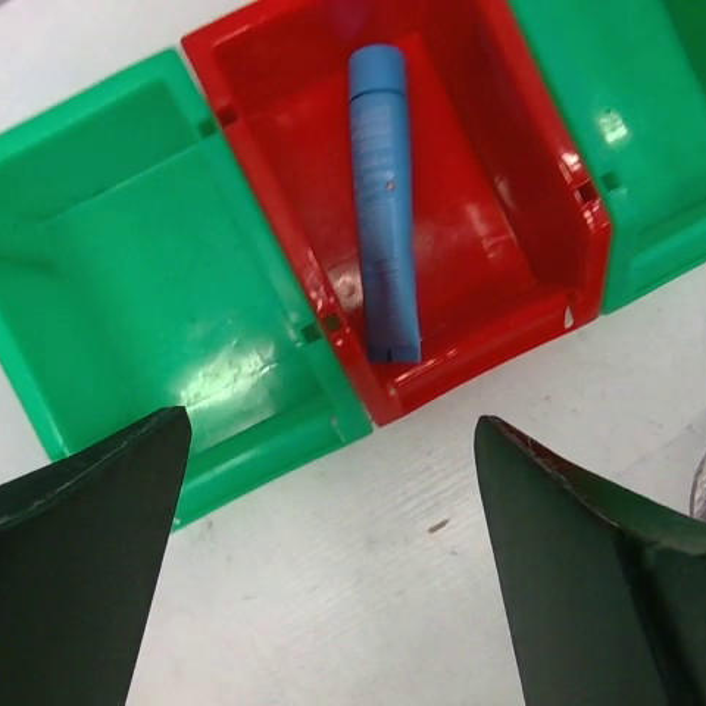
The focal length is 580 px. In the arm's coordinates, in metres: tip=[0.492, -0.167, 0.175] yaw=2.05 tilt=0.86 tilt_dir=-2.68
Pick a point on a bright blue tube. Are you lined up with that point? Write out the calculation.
Bright blue tube: pixel (375, 66)
Where the gripper would land if lowered straight down: (335, 394)
Offset right in the image ~ 0.017 m
Offset up in the image ~ 0.150 m
Image right, in the arm's axes = (cos(yaw), sin(yaw)) = (cos(2.05), sin(2.05)) = (-0.461, 0.887)
Image up, in the arm's axes = (-sin(yaw), cos(yaw)) = (-0.887, -0.461)
Move = offset right * image right + offset up * image up = 0.017 * (-0.461, 0.887) + 0.150 * (-0.887, -0.461) = (-0.141, -0.054) m
Goal = tip + move = (0.492, -0.167) + (-0.141, -0.054) = (0.351, -0.221) m
Length of the move = sqrt((-0.141)**2 + (-0.054)**2) = 0.151 m
Lined up (within 0.02 m)? 0.151 >= 0.02, so no
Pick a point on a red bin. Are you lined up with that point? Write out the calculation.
Red bin: pixel (509, 214)
Where the gripper would land if lowered straight down: (335, 394)
Offset right in the image ~ 0.086 m
Offset up in the image ~ 0.087 m
Image right, in the arm's axes = (cos(yaw), sin(yaw)) = (cos(2.05), sin(2.05)) = (-0.461, 0.887)
Image up, in the arm's axes = (-sin(yaw), cos(yaw)) = (-0.887, -0.461)
Move = offset right * image right + offset up * image up = 0.086 * (-0.461, 0.887) + 0.087 * (-0.887, -0.461) = (-0.117, 0.036) m
Goal = tip + move = (0.492, -0.167) + (-0.117, 0.036) = (0.375, -0.131) m
Length of the move = sqrt((-0.117)**2 + 0.036**2) = 0.122 m
Lined up (within 0.02 m)? 0.122 >= 0.02, so no
